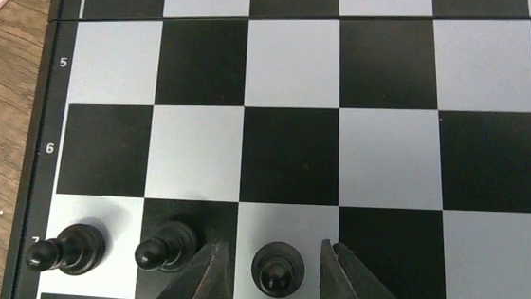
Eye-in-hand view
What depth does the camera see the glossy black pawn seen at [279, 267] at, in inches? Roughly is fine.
4
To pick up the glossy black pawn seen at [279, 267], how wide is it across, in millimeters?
16
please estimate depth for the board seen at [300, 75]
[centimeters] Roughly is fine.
13
